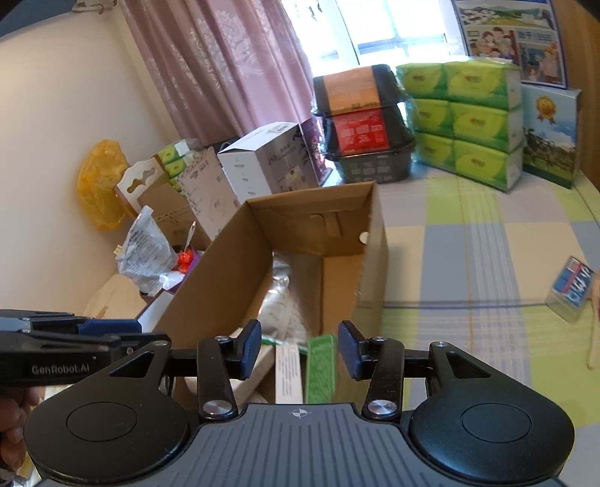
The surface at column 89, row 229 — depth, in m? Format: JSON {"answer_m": 1.229}
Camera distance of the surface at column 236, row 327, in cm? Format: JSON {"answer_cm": 39.1}
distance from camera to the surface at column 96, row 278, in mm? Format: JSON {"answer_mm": 1279}
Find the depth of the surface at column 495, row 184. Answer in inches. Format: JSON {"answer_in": 17.2}
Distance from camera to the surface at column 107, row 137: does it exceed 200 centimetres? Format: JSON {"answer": false}
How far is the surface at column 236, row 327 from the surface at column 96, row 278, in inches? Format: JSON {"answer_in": 54.3}
